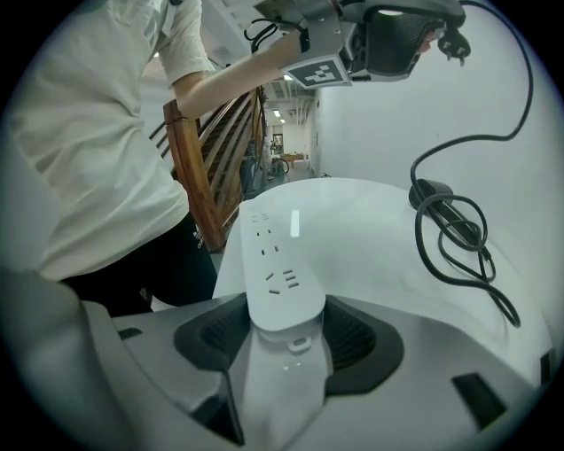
(1) how far away is the surface at <227, 289> from the camera in this shot
[cm]
Solution: 12.2 cm
(2) In terms of depth, which comes first from the camera: the surface at <254, 221> or the surface at <370, 206>?
Solution: the surface at <254, 221>
(3) Which has the larger depth value, the surface at <383, 148> or the surface at <208, 304>?
Solution: the surface at <383, 148>
(4) Tell me how far into the scene the surface at <239, 187> sits, measured from the camera. [cm]
Solution: 190.1 cm
(5) how far is it the surface at <240, 276> to the surface at <208, 304>
[cm]
Solution: 6.9 cm
(6) Using depth, how far is the surface at <383, 148> from the surface at <239, 187> in cm?
Solution: 178.1 cm
(7) Could you work out the distance between the surface at <370, 206> and the surface at <254, 221> in cm?
Solution: 25.3 cm
